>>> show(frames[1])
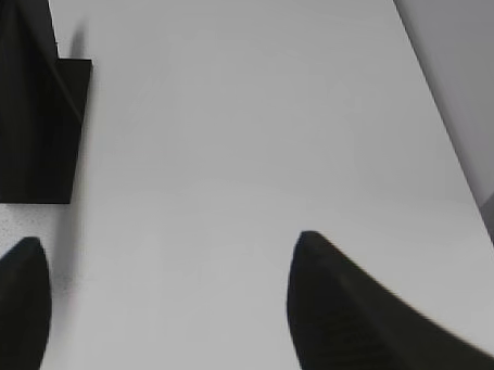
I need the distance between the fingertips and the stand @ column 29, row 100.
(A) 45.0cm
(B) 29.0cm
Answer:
(B) 29.0cm
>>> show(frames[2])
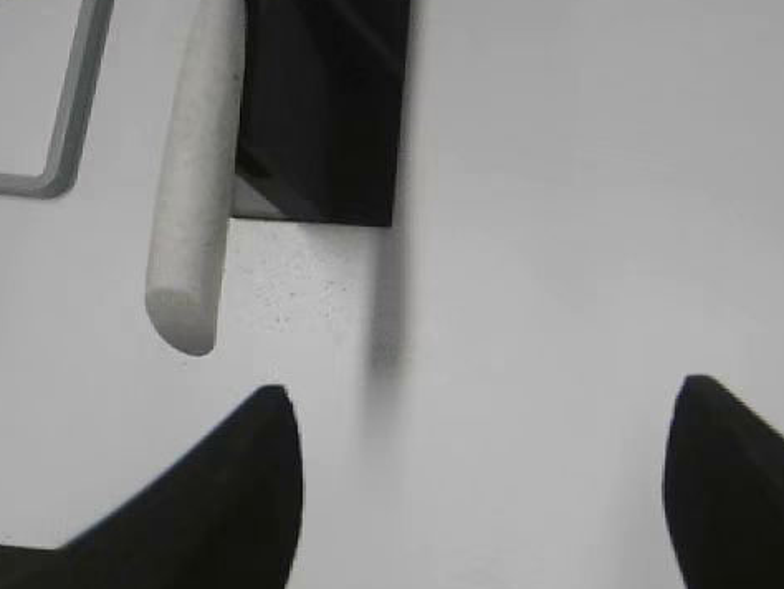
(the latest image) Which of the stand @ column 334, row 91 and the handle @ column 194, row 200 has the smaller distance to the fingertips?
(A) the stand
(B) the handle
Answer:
(B) the handle
